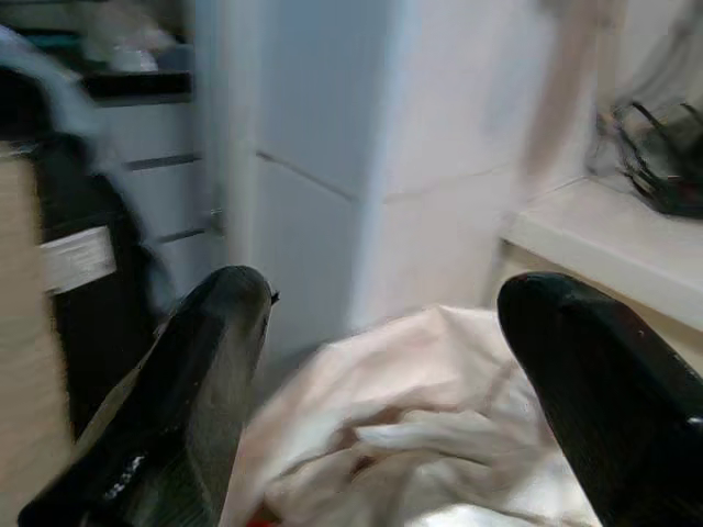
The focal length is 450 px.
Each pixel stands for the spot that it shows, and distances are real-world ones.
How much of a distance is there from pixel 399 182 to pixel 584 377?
0.216 metres

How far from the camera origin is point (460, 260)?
399 mm

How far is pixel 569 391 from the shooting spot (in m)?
0.077

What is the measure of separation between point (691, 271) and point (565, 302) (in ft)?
1.363

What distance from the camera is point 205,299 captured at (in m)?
0.080

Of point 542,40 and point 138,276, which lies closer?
point 542,40

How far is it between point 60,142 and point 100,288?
0.419ft

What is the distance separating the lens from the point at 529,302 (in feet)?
0.294

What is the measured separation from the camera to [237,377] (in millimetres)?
78

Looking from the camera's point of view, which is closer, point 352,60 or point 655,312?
point 352,60

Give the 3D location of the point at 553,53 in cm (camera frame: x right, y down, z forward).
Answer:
(15.2, -15.4, 33.2)

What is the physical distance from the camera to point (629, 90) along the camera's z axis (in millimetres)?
475

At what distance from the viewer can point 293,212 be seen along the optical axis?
35.2cm

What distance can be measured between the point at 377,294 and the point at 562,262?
21.5 centimetres

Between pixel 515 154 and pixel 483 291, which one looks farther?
pixel 483 291

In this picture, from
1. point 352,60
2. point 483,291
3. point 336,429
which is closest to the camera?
point 352,60

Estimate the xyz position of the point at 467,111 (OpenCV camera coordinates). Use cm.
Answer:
(7.6, -9.6, 28.9)

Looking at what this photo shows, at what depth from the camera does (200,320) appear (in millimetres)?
72

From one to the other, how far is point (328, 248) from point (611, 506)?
0.275m

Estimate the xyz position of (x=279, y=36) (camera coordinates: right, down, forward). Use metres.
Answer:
(-0.048, -0.152, 0.304)

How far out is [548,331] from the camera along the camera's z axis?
82 millimetres

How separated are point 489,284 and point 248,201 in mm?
269

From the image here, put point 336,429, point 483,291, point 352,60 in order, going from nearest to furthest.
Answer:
point 352,60, point 336,429, point 483,291
